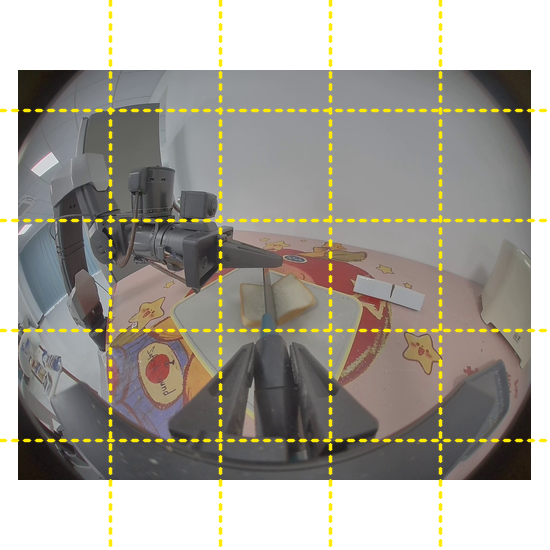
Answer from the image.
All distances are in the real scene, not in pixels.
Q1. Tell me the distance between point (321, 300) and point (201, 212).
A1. approx. 19.5 cm

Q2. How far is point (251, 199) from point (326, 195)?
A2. approx. 32.1 cm

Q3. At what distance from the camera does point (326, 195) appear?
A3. approx. 36.4 cm

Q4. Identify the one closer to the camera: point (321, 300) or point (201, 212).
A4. point (201, 212)

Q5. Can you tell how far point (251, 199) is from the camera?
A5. approx. 54.0 cm

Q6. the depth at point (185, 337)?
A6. approx. 15.9 cm

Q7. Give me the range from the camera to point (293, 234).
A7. approx. 49.8 cm

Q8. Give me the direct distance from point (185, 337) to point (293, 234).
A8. approx. 45.6 cm

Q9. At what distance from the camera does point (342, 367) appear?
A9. approx. 11.4 cm

